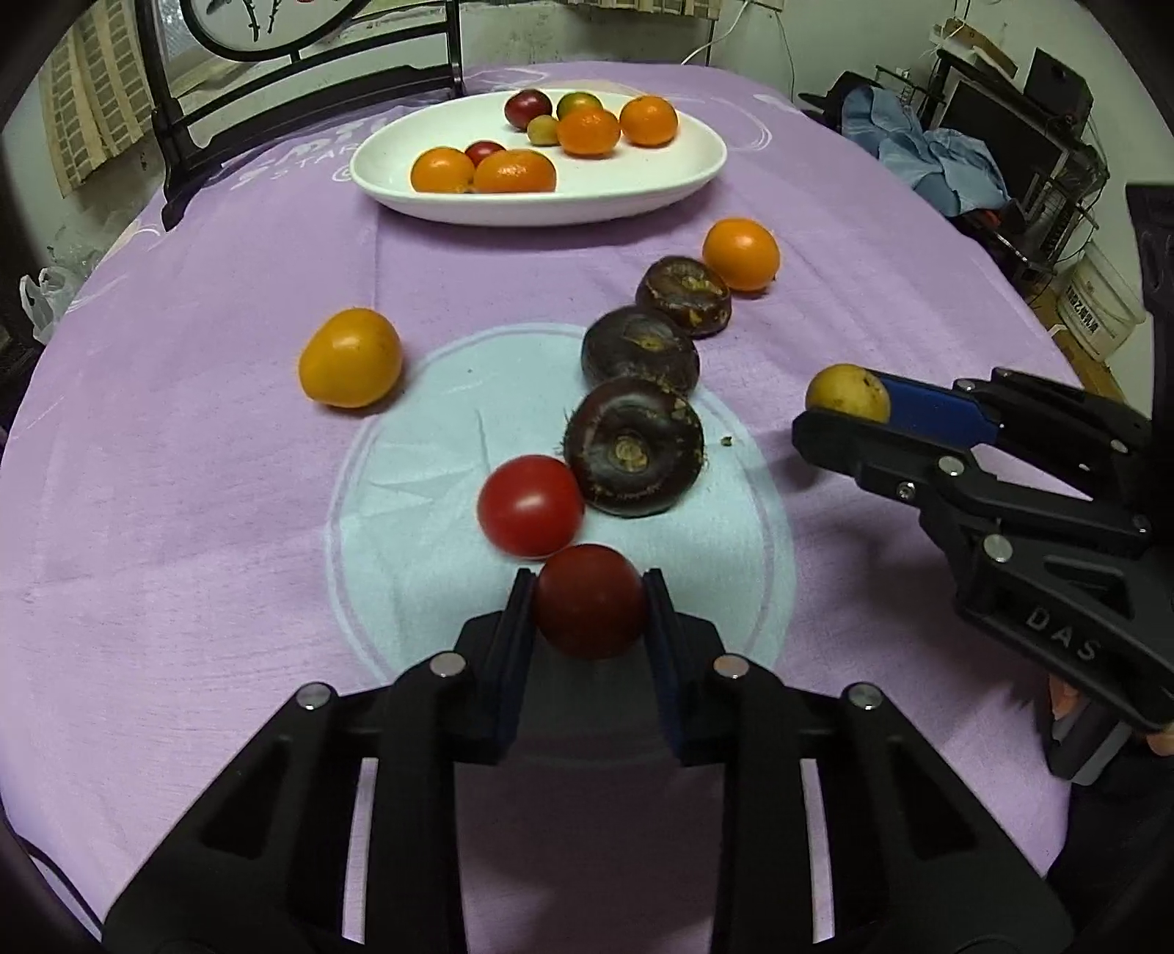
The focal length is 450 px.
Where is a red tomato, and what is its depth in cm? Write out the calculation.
Position in the image: (532, 501)
Edge pixels: (481, 527), (577, 488)
Size in pixels = √((577 - 481)² + (527 - 488)²) = 104 px
True size ≈ 2.9 cm
Distance from the camera = focal length · true size / size in pixels = 450 · 2.9 / 104 = 12.5 cm
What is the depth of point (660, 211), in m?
0.242
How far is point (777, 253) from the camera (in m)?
0.190
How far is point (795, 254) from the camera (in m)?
0.230
